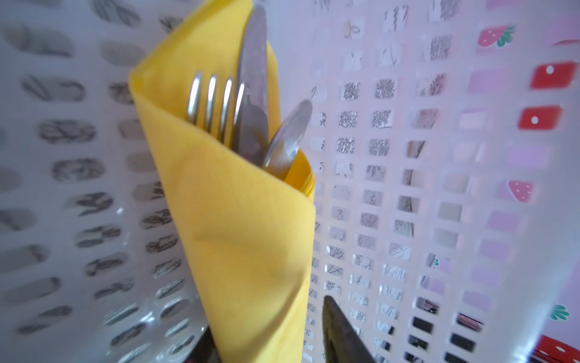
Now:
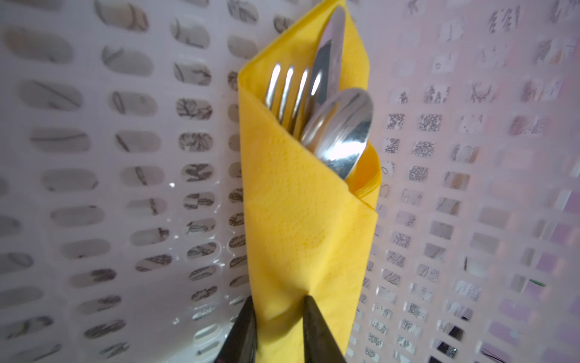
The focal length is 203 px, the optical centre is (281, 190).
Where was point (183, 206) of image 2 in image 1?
[82, 244]
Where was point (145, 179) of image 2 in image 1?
[15, 223]
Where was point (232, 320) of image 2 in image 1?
[178, 351]
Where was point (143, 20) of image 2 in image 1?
out of view
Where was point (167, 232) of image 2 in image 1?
[62, 278]
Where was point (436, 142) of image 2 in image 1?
[355, 137]
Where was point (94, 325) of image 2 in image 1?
out of view
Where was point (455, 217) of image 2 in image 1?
[378, 206]
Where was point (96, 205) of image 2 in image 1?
out of view
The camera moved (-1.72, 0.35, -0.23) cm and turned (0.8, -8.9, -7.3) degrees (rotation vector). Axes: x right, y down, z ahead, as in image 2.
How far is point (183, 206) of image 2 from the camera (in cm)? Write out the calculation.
In image 1: (82, 244)
Lens distortion: small
Corrected for the turn = (82, 244) rotated by (-0.8, 8.9, 7.3) degrees = (131, 219)
Parallax in x = 131 - 183 = -52 px
Pixels from centre = 131 - 281 = -150 px
Depth = (focal length * move right - pixels from centre * move ahead) / parallax = (203 * (-1.72) - (-150) * (-0.23)) / (-52) = (-349.16 - 34.5) / (-52) = -383.66 / (-52) = 7.4 cm
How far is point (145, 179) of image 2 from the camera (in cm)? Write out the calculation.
In image 1: (15, 223)
Lens distortion: small
Corrected for the turn = (15, 223) rotated by (-0.8, 8.9, 7.3) degrees = (85, 194)
Parallax in x = 85 - 145 = -60 px
Pixels from centre = 85 - 281 = -196 px
Depth = (focal length * move right - pixels from centre * move ahead) / parallax = (203 * (-1.72) - (-196) * (-0.23)) / (-60) = (-349.16 - 45.08) / (-60) = -394.24 / (-60) = 6.6 cm
